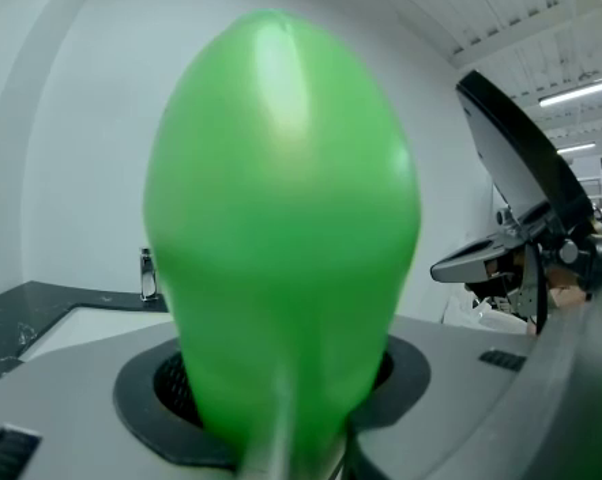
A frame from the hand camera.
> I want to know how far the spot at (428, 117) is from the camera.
1175 millimetres
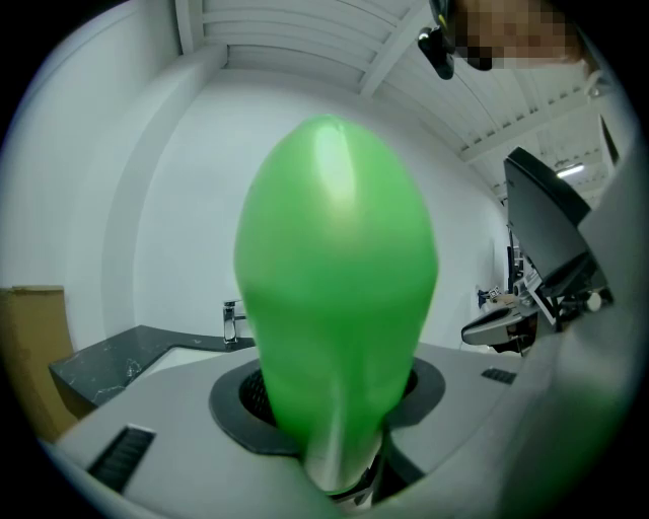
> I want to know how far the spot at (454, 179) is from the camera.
1284 millimetres
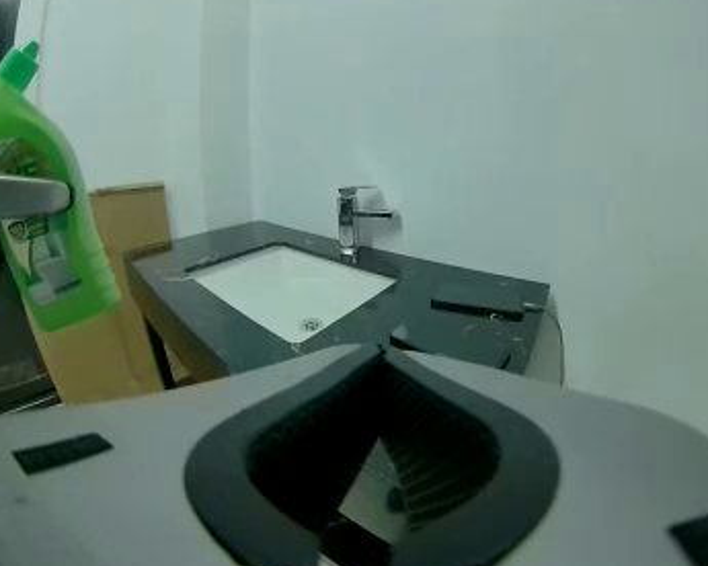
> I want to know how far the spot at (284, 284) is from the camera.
673 millimetres
